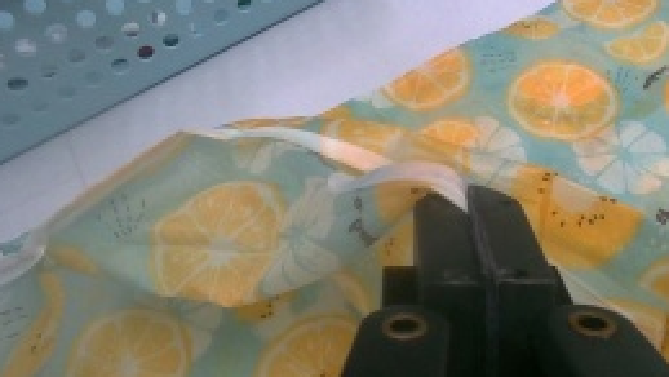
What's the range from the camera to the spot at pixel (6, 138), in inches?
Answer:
12.3 in
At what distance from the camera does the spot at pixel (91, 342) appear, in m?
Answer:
0.243 m
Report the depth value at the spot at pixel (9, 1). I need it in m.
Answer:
0.268 m
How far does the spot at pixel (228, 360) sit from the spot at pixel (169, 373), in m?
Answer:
0.024 m
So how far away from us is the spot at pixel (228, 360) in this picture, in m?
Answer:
0.224 m
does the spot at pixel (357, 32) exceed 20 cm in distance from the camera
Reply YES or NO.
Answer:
YES
